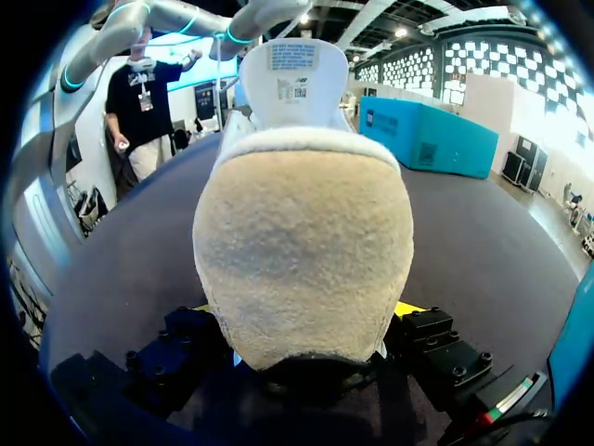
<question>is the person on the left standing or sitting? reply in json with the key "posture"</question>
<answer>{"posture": "standing"}</answer>
<question>farther from camera: the shoe at x=301, y=252 or the point at x=438, y=96?</question>
<answer>point at x=438, y=96</answer>
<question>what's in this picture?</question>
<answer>a close-up of a beige and white shoe held at a robot gripper over a dark table, with a person and a robot arm in the background.</answer>
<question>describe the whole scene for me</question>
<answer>a fisheye view shows a beige suede shoe with a white tongue right in front of the camera, between black gripper parts. behind it is a dark tabletop with a teal box on it, and a person in a black t-shirt stands on the left near a white robot arm. the background looks like a big indoor hall with bright patterned windows.</answer>
